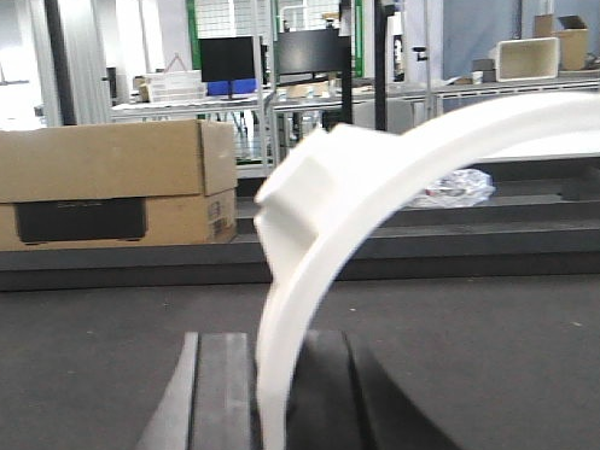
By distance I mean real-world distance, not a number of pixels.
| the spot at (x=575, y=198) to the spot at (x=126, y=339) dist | 49 inches |
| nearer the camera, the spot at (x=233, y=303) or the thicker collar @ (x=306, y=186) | the thicker collar @ (x=306, y=186) |
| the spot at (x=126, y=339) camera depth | 33 inches |
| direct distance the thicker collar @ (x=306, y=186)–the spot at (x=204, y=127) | 36 inches |
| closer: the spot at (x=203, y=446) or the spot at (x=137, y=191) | the spot at (x=203, y=446) |
